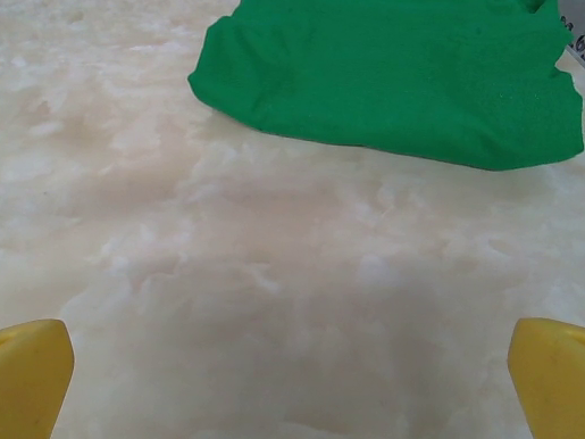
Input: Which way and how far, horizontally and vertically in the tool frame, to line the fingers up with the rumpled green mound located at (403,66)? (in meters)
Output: You'd move 0.060 m to the right and 0.020 m up.
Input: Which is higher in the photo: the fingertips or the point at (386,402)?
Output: In the photo, the fingertips appear higher than the point at (386,402).
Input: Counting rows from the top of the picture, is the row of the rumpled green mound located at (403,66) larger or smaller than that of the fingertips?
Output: The row number is smaller for the rumpled green mound located at (403,66).
